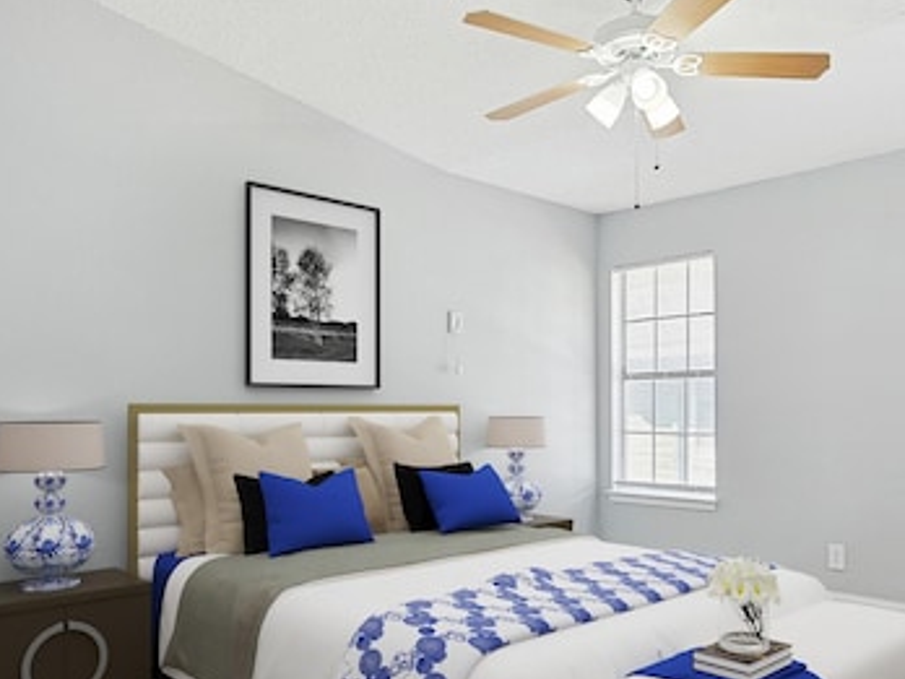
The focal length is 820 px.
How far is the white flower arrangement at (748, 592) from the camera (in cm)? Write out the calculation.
Edges: (747, 557), (747, 633)
True size ≈ 20.5 cm
Size in the image = 633 - 557 = 76 px
Depth = focal length × true size / size in the image = 820 × 20.5 / 76 = 221.2 cm
